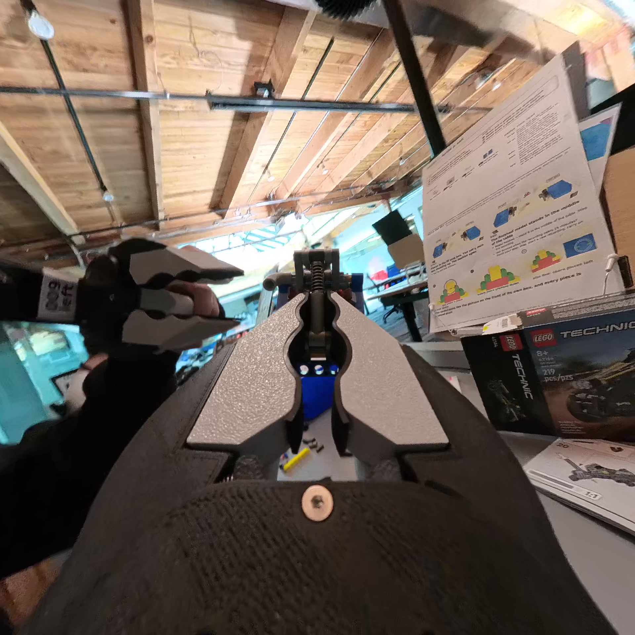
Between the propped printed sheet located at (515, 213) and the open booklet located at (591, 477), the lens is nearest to the open booklet.
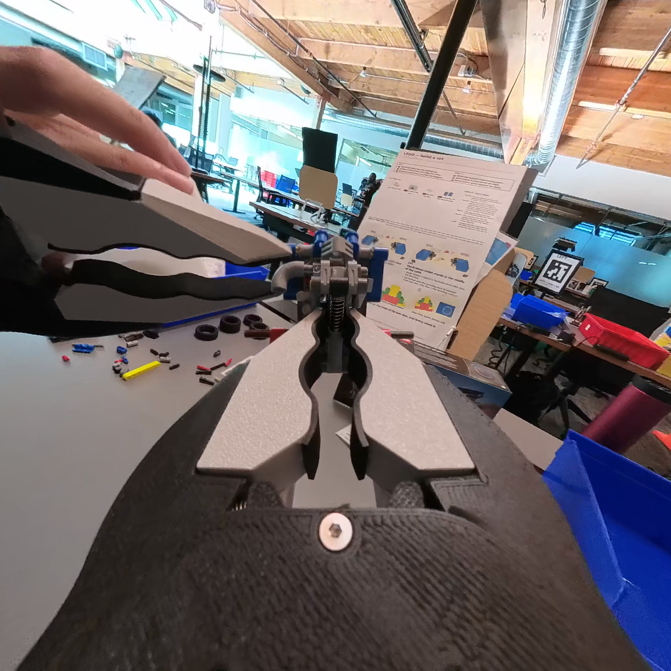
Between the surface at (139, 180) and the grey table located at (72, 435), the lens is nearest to the surface at (139, 180).
